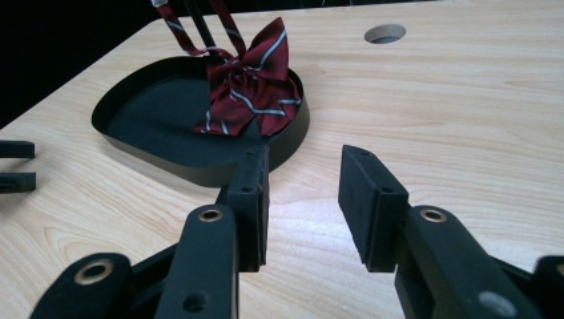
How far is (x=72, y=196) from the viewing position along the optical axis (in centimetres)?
31.2

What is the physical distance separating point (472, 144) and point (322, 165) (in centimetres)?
11.6

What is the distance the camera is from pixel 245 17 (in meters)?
0.53

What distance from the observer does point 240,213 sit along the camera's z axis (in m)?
0.07

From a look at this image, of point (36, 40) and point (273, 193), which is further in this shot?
point (36, 40)

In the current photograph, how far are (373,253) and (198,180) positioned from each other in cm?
20.4

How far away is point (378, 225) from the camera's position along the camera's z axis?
7.6 cm

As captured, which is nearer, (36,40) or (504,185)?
(504,185)

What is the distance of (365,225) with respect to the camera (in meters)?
0.08

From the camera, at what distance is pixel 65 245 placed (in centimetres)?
26.5

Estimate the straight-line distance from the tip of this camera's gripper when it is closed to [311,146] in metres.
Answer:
0.15

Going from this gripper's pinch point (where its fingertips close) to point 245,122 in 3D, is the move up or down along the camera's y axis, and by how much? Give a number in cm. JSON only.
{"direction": "up", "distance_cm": 4.4}

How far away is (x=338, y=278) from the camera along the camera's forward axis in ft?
0.60

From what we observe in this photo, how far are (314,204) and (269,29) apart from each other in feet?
0.55

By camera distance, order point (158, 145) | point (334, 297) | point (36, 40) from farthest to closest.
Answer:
1. point (36, 40)
2. point (158, 145)
3. point (334, 297)

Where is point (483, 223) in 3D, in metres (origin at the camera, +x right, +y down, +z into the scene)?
(0.127, 0.041, 0.180)

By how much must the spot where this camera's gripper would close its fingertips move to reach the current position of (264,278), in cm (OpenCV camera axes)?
(-2.1, 7.4, 8.2)

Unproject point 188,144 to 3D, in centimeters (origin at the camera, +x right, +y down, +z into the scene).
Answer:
(-10.1, -1.6, 31.2)

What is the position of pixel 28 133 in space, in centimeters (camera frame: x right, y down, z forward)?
(-39.3, -4.0, 44.5)

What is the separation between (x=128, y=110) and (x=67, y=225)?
0.18 meters

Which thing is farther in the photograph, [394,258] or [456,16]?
[456,16]

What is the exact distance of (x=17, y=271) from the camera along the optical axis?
258mm

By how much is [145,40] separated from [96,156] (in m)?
0.34

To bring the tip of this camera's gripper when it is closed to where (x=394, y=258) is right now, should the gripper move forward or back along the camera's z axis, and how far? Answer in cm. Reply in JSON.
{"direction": "back", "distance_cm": 3.5}

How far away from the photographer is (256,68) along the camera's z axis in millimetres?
289

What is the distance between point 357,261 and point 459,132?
0.14 metres

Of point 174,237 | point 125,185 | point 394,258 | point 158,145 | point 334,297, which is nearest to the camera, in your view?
point 394,258
